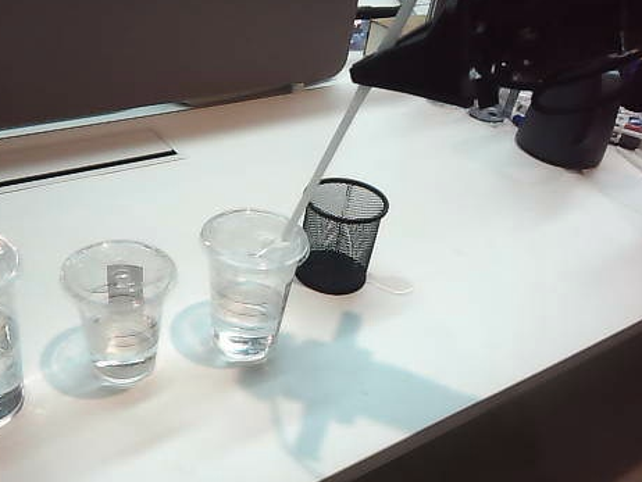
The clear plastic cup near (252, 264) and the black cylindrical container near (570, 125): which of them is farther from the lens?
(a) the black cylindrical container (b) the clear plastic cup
a
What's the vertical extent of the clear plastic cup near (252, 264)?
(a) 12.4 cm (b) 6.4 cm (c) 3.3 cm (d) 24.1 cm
a
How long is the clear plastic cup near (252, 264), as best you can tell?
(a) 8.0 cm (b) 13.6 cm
b
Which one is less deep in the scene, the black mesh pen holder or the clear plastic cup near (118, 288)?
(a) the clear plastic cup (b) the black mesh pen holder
a
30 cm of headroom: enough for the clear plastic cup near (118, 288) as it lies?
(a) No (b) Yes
b
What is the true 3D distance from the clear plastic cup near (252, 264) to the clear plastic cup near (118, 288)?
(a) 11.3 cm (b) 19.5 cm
a
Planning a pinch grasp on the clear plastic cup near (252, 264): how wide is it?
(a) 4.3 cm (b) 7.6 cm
b
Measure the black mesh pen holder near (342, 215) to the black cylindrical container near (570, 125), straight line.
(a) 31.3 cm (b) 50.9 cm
b
